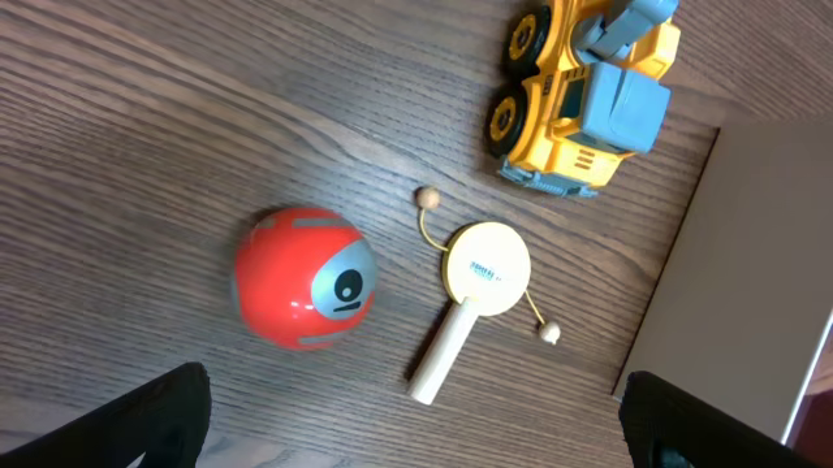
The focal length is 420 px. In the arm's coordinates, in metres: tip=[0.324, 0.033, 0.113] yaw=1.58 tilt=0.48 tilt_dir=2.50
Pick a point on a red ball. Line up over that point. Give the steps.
Red ball: pixel (305, 267)
Where the gripper would land: (360, 306)
Error right in the image ≈ -0.022 m
Error up in the image ≈ 0.017 m
Image right, in the arm's axes = (cos(yaw), sin(yaw)) = (cos(1.58), sin(1.58)) = (-0.009, 1.000)
Image up, in the arm's axes = (-sin(yaw), cos(yaw)) = (-1.000, -0.009)
Move = error right * image right + error up * image up = -0.022 * (-0.009, 1.000) + 0.017 * (-1.000, -0.009) = (-0.017, -0.022) m
Target = tip + move = (0.324, 0.033) + (-0.017, -0.022) = (0.307, 0.011) m
Length of the move = sqrt((-0.017)^2 + (-0.022)^2) = 0.028 m
Lined up already (within 0.02 m)? 0.028 >= 0.02, so no
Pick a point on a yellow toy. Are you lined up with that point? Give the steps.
Yellow toy: pixel (577, 117)
Where the gripper would land: (360, 306)
Error right in the image ≈ 0.089 m
Error up in the image ≈ 0.077 m
Image right, in the arm's axes = (cos(yaw), sin(yaw)) = (cos(1.58), sin(1.58)) = (-0.009, 1.000)
Image up, in the arm's axes = (-sin(yaw), cos(yaw)) = (-1.000, -0.009)
Move = error right * image right + error up * image up = 0.089 * (-0.009, 1.000) + 0.077 * (-1.000, -0.009) = (-0.078, 0.088) m
Target = tip + move = (0.324, 0.033) + (-0.078, 0.088) = (0.246, 0.121) m
Length of the move = sqrt((-0.078)^2 + 0.088^2) = 0.118 m
Lined up (within 0.02 m)? 0.118 >= 0.02, so no
